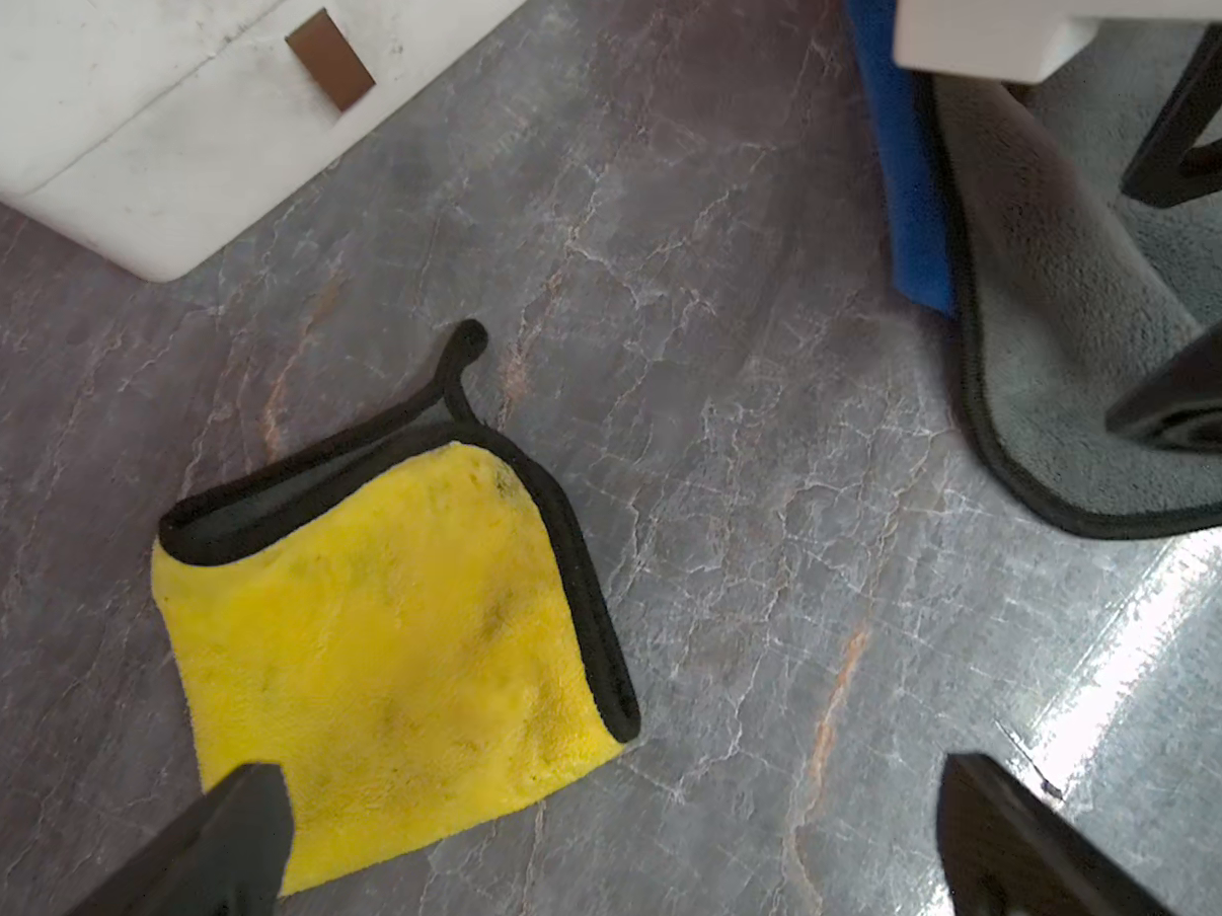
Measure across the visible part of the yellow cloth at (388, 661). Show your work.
Actual span ≈ 14.4 cm
Opposite edges: (193, 730), (565, 600)
Apparent span = √((565 − 193)² + (730 − 600)²) = 394 px
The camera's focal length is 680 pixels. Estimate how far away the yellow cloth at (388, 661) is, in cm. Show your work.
Depth = focal length × actual span ÷ apparent span = 680 × 14.4 ÷ 394 = 24.9 cm
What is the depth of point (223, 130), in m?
0.287
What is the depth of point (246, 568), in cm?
25.6
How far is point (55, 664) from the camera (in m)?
0.297
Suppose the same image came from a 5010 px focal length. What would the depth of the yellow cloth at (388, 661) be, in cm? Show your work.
Depth = focal length × actual span ÷ apparent span = 5010 × 14.4 ÷ 394 = 183.1 cm
